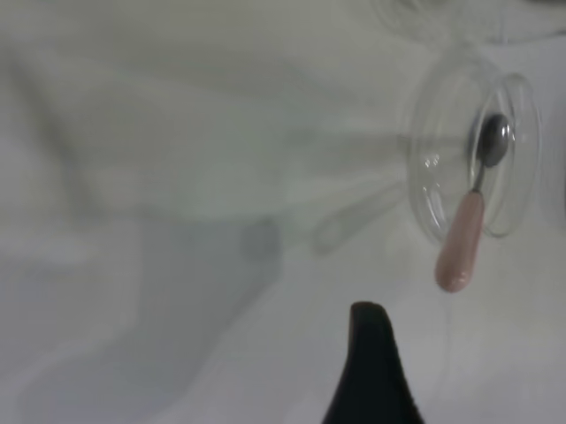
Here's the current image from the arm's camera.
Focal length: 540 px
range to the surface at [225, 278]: 17.0 centimeters
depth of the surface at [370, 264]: 22.5 centimeters
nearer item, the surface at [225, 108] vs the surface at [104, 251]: the surface at [104, 251]
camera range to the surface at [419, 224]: 24.7 centimeters
